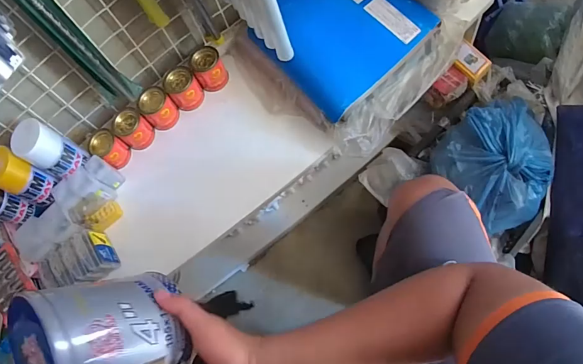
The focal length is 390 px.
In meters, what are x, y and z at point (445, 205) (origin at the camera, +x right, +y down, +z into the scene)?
(0.183, 0.028, 0.432)

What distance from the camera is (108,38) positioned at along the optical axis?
0.53 m

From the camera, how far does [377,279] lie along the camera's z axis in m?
0.49

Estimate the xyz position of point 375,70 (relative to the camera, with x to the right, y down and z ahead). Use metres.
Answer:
(0.141, -0.173, 0.596)

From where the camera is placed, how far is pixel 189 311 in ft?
1.15

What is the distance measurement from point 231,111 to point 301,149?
0.15 meters

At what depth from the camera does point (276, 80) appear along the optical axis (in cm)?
65.5

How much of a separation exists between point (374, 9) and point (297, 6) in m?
0.14

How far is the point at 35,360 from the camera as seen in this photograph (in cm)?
26.1

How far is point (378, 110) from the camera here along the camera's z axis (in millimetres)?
615

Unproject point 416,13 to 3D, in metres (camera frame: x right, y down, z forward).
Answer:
(0.234, -0.285, 0.614)

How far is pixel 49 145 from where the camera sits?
0.49 metres

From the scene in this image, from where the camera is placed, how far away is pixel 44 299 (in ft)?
0.86

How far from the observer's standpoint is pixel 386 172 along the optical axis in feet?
2.43

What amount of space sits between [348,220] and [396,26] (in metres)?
0.49
